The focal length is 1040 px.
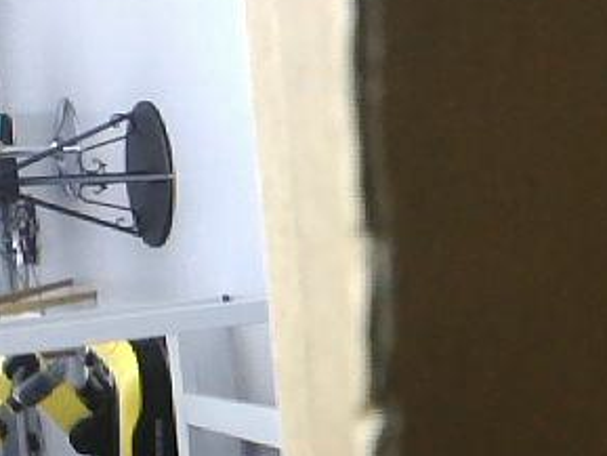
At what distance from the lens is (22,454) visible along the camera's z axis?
4.285 m

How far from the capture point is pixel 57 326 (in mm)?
1976

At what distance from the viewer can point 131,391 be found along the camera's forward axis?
3254 millimetres

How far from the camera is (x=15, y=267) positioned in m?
4.756
